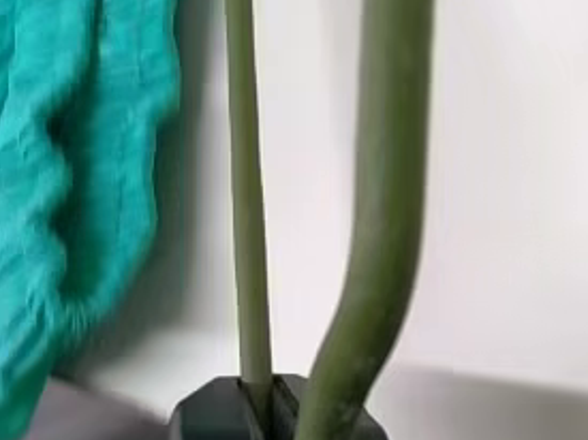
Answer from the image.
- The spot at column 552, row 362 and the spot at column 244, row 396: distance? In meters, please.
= 0.042
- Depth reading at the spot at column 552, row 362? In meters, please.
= 0.108
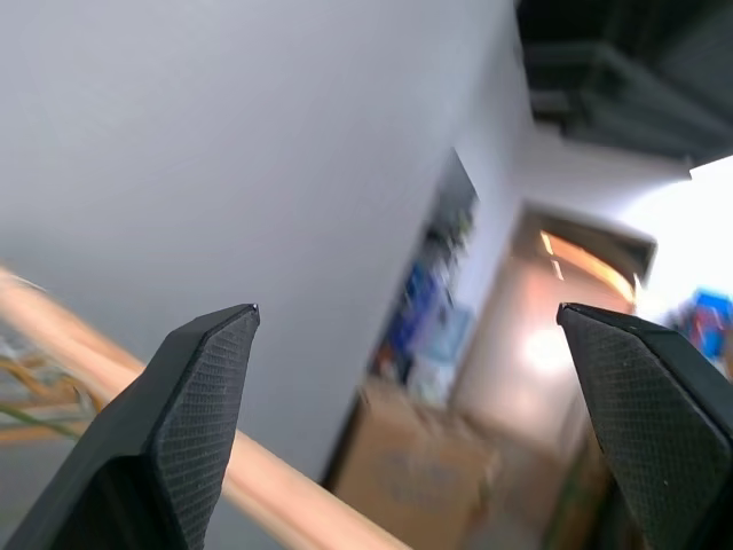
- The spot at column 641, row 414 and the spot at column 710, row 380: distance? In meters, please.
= 0.012
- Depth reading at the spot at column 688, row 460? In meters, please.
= 0.064
